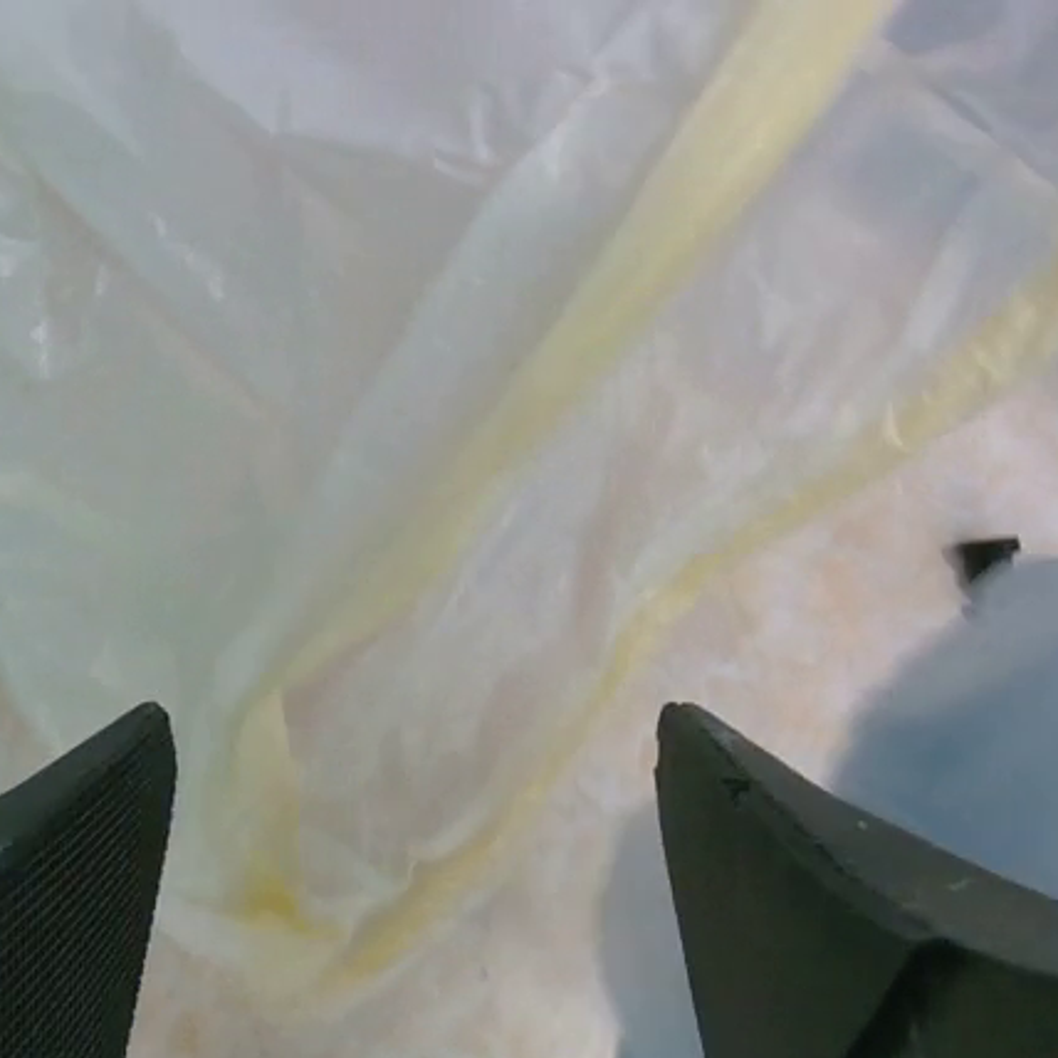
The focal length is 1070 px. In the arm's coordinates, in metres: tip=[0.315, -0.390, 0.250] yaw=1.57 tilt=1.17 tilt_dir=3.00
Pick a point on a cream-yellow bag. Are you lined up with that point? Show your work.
Cream-yellow bag: at (423, 307)
Where the gripper would land, going straight down: (210, 829)
Gap right in the image ≈ 0.069 m
Gap up in the image ≈ 0.198 m
Image right, in the arm's axes = (cos(yaw), sin(yaw)) = (cos(1.57), sin(1.57)) = (0.001, 1.000)
Image up, in the arm's axes = (-sin(yaw), cos(yaw)) = (-1.000, 0.001)
Move = gap right * image right + gap up * image up = 0.069 * (0.001, 1.000) + 0.198 * (-1.000, 0.001) = (-0.198, 0.069) m
Target = tip + move = (0.315, -0.390) + (-0.198, 0.069) = (0.117, -0.321) m
Length of the move = sqrt((-0.198)^2 + 0.069^2) = 0.210 m
Lined up (within 0.02 m)? 0.210 >= 0.02, so no
